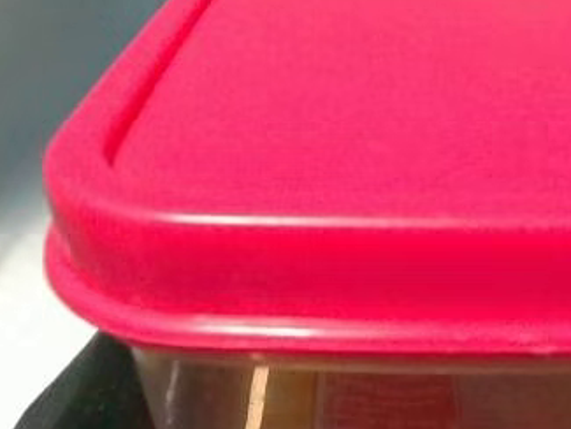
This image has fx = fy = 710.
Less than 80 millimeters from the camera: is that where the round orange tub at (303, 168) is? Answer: I can't find the round orange tub in this picture.
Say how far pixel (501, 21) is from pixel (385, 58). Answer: Straight line: 17 millimeters.
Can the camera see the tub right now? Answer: Yep
